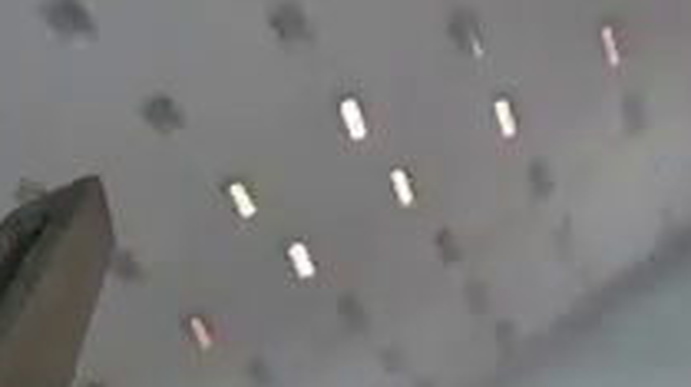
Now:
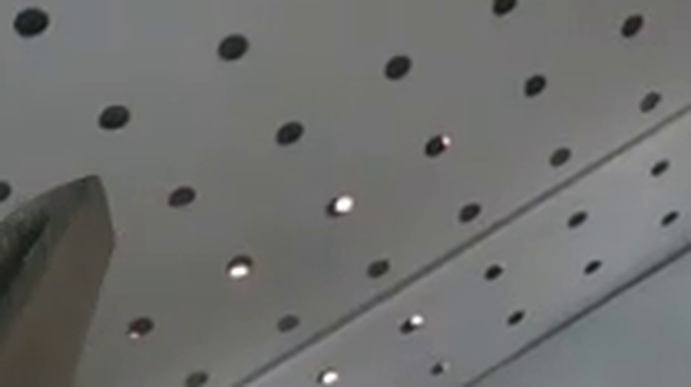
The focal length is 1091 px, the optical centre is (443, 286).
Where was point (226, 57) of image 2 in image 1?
[159, 115]
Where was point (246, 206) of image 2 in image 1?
[199, 261]
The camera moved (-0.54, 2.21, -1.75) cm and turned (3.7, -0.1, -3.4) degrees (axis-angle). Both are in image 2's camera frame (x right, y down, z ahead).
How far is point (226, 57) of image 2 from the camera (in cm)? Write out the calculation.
Match in image 1: (159, 115)
Lens distortion: small
Corrected for the turn = (159, 115) rotated by (-3.7, 0.1, 3.4) degrees = (172, 170)
Disparity in y = 170 - 57 = 113 px
Pixels from centre = 170 - 286 = -116 px
Depth = (focal length * move down - pixels from centre * move ahead) / disparity = (1091 * 2.21 - (-116) * (-1.75)) / 113 = (2411.11 - 203) / 113 = 2208.11 / 113 = 19.5 cm
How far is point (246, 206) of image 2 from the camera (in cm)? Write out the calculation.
Match in image 1: (199, 261)
Lens distortion: small
Corrected for the turn = (199, 261) rotated by (-3.7, 0.1, 3.4) degrees = (201, 317)
Disparity in y = 317 - 206 = 111 px
Pixels from centre = 317 - 286 = 31 px
Depth = (focal length * move down - pixels from centre * move ahead) / disparity = (1091 * 2.21 - 31 * (-1.75)) / 111 = (2411.11 - (-54.25)) / 111 = 2465.36 / 111 = 22.2 cm
